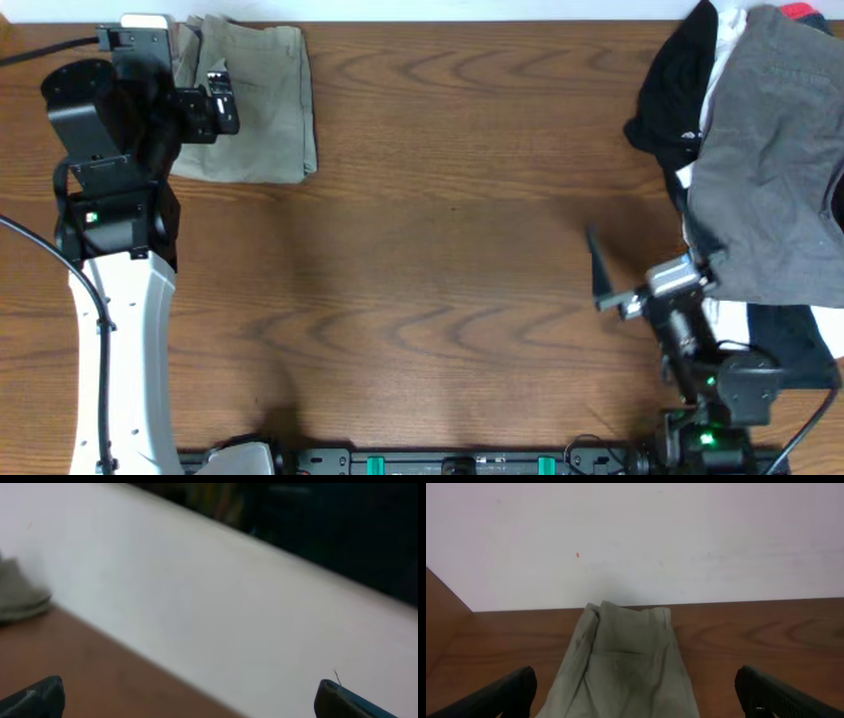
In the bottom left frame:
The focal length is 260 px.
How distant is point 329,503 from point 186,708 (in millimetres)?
572

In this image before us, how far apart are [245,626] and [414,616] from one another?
32.4cm

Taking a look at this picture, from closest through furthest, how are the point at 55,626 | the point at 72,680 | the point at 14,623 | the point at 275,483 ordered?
the point at 72,680 < the point at 14,623 < the point at 55,626 < the point at 275,483

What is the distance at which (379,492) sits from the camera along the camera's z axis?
1.981 ft

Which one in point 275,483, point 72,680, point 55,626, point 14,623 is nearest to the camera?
point 72,680

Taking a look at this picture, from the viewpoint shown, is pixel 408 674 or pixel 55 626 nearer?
pixel 408 674

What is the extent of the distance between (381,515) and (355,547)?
83 mm

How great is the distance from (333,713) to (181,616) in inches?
21.60

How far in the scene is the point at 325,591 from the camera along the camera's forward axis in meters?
0.550

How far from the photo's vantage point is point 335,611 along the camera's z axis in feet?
1.802

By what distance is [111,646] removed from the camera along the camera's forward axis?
2.027 ft

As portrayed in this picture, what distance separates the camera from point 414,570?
0.601 m

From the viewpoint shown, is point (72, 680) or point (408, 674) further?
point (408, 674)

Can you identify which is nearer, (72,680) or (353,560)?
(72,680)

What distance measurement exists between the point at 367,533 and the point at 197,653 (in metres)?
0.484

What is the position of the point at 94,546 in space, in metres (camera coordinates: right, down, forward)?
(-0.303, -0.144, 0.657)

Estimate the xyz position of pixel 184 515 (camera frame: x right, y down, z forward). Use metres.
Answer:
(-0.058, -0.198, 0.596)

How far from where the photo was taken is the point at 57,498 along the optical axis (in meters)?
0.666

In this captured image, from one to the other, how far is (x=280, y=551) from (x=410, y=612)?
0.275m

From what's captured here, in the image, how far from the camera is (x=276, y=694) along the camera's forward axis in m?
0.593

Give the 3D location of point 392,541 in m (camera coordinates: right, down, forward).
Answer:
(0.412, -0.133, 0.607)

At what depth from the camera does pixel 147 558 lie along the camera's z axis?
62.7cm

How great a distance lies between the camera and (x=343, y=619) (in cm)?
54.7
